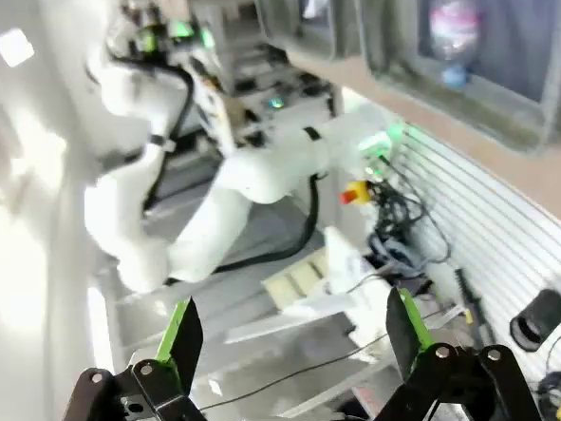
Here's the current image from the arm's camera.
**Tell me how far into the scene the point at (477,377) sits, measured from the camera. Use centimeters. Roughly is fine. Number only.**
8

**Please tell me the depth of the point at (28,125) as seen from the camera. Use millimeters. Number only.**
2892

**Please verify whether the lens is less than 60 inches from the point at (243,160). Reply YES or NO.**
YES

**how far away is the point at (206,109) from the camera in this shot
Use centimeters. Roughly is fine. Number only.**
259

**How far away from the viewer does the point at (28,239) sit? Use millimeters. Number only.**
2229

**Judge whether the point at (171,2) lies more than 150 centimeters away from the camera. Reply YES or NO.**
YES

